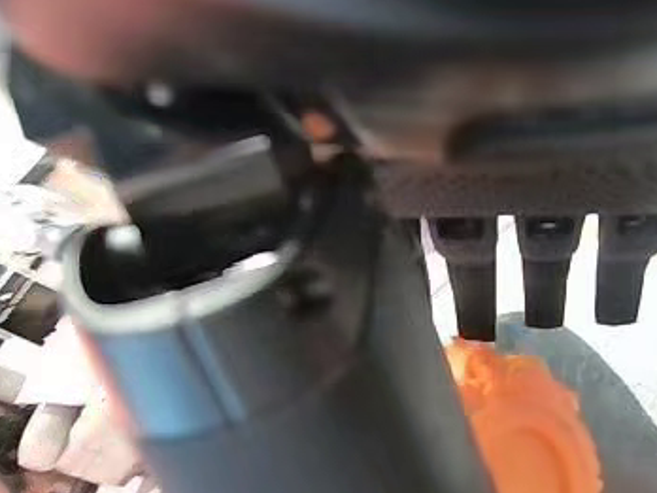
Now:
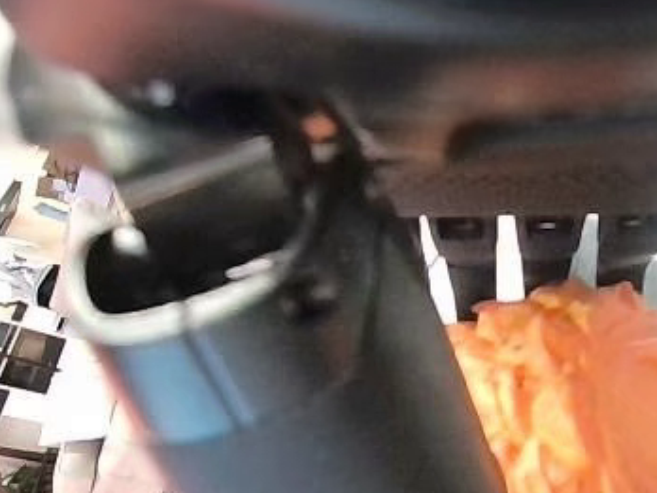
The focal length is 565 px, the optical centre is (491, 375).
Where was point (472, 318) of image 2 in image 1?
hidden
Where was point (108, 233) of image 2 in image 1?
on the gripper
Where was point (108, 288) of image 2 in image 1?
on the gripper
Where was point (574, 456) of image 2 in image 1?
out of view
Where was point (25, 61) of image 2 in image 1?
on the gripper
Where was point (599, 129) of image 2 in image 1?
on the gripper
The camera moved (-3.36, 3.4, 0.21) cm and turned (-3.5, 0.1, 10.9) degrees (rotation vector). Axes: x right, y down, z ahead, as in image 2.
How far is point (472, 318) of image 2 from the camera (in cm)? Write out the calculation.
Same point in image 1: hidden, so can't triangulate
Depth ~ 13.1 cm
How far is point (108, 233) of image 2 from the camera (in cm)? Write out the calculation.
Same point in image 1: it moves with the camera, so can't triangulate
Depth ~ 4.8 cm
